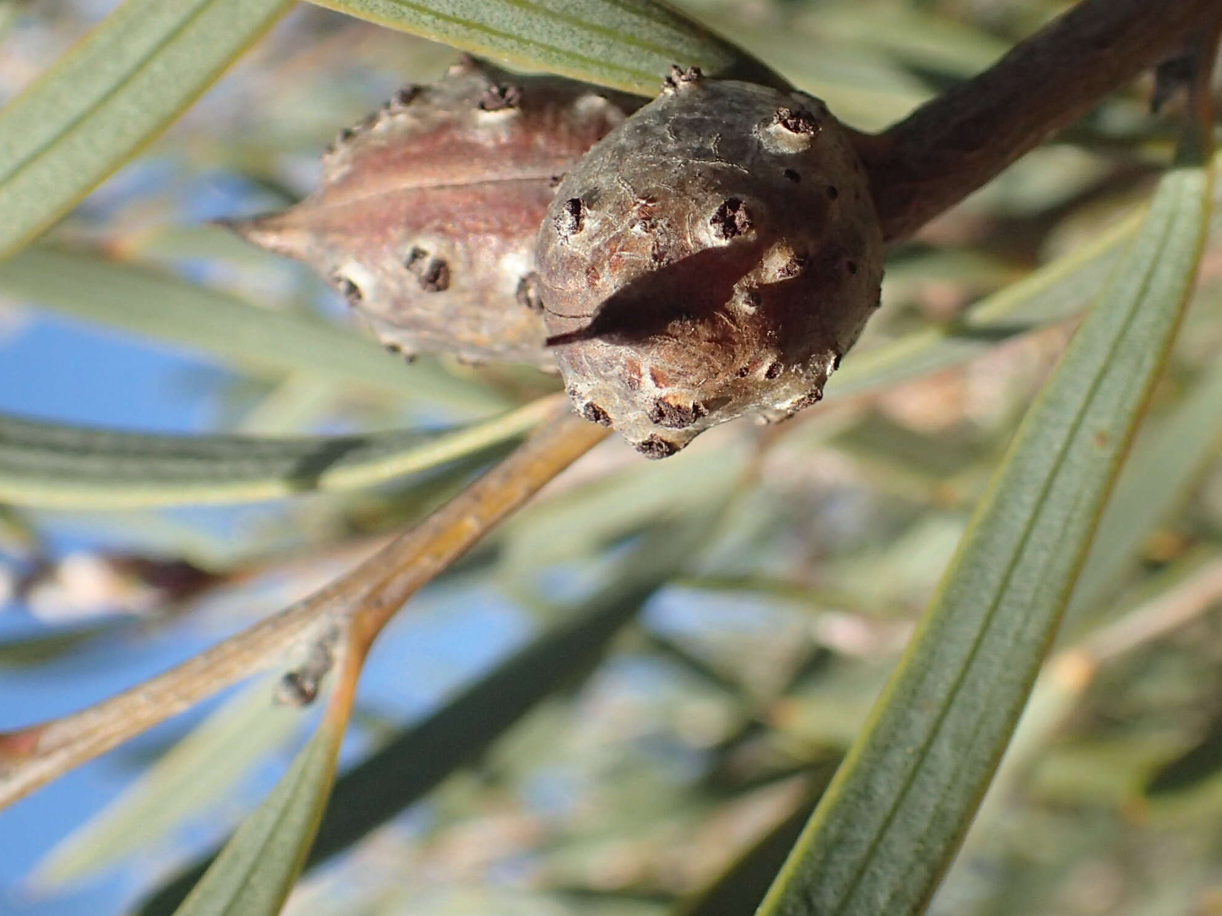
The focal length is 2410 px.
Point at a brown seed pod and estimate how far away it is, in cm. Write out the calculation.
Location: (446, 209)
Edges: (353, 302), (573, 84)
Apparent size = √((573 - 353)² + (302 - 84)²) = 310 px
True size ≈ 1.4 cm
Distance from the camera = focal length × true size / apparent size = 2410 × 1.4 / 310 = 10.9 cm
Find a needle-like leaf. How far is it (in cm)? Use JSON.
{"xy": [895, 799], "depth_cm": 10.4}
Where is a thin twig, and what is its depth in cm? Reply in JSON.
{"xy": [228, 660], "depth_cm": 11.4}
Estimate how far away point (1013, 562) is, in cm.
10.9
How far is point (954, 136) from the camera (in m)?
0.108
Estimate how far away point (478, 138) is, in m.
0.106
